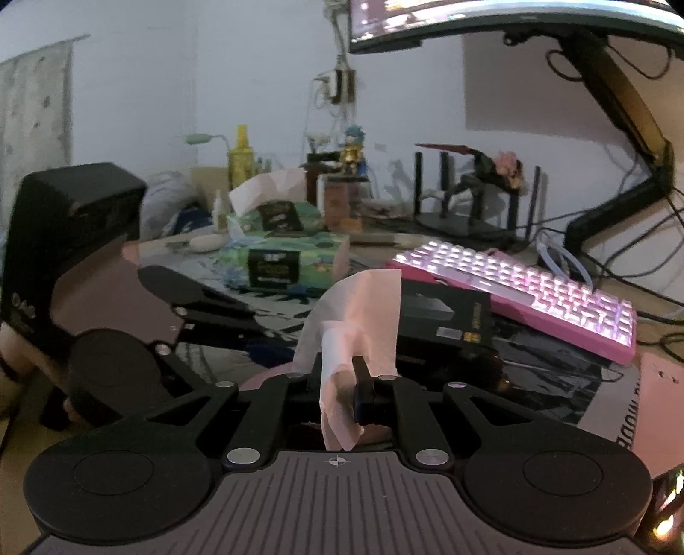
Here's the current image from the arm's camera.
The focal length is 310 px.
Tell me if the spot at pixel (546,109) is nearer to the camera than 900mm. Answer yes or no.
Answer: Yes.
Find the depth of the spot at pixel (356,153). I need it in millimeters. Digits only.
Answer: 540
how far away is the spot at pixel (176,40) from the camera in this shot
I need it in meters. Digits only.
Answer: 1.480
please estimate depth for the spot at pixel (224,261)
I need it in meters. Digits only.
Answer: 0.343
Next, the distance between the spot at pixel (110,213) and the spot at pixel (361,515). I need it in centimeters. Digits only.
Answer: 15.2
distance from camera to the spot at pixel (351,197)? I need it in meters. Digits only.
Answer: 0.590
